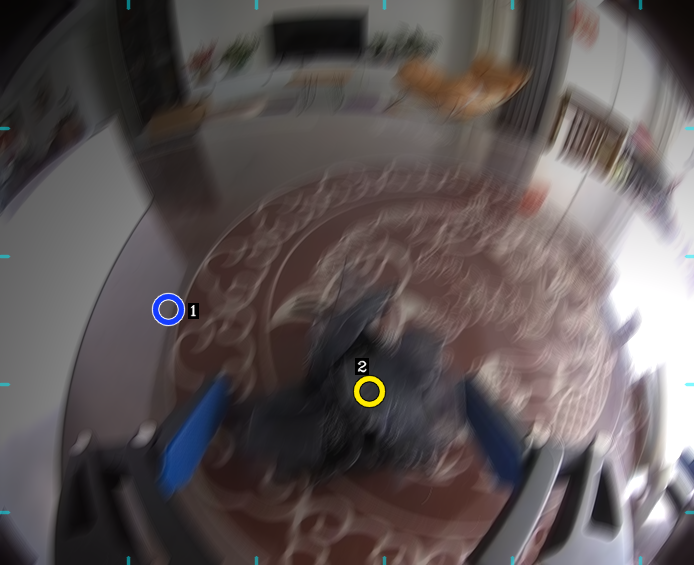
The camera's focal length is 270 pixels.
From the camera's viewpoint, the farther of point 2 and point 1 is point 1.
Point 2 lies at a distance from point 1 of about 0.126 m.
